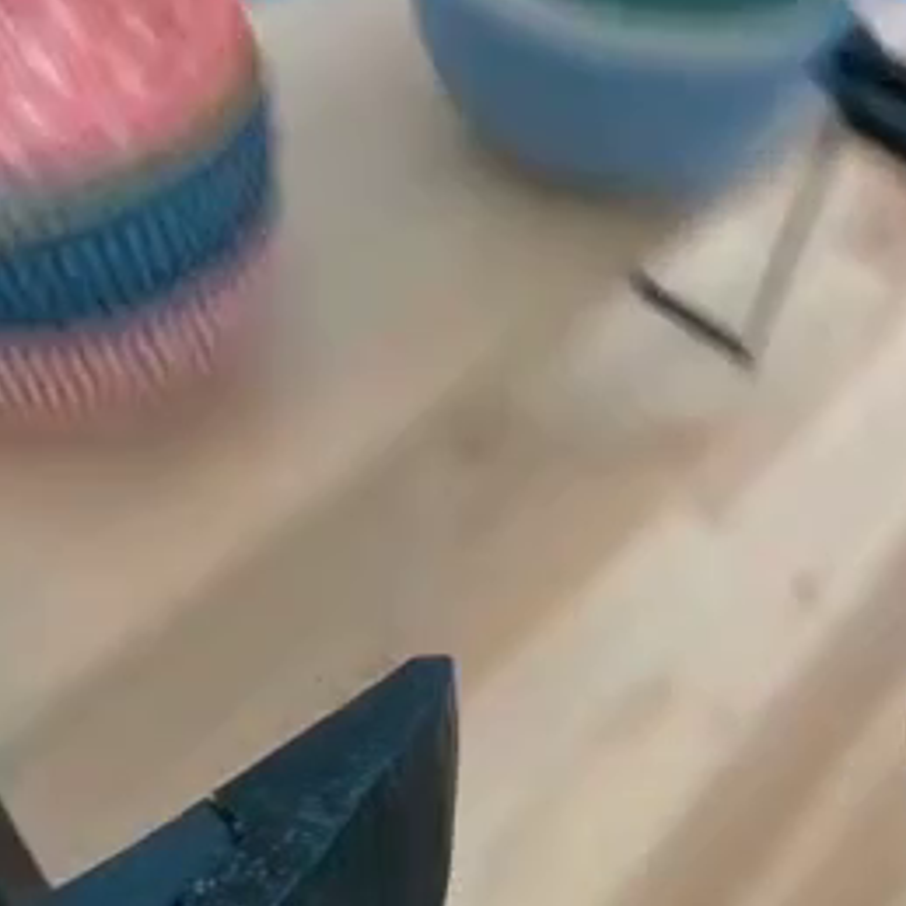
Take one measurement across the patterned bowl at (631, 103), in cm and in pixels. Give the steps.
Real size ~ 12.2 cm
Edge pixels: (420, 32), (787, 103)
Size in pixels = sqrt((787 - 420)**2 + (103 - 32)**2) = 374 px
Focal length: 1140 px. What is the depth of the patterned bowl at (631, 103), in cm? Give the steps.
Distance = focal length * real size / size in pixels = 1140 * 12.2 / 374 = 37.2 cm
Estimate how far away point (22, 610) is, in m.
0.274
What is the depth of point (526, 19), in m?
0.334
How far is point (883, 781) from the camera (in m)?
0.459
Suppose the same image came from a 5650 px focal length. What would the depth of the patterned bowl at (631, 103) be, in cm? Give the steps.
Distance = focal length * real size / size in pixels = 5650 * 12.2 / 374 = 184.3 cm
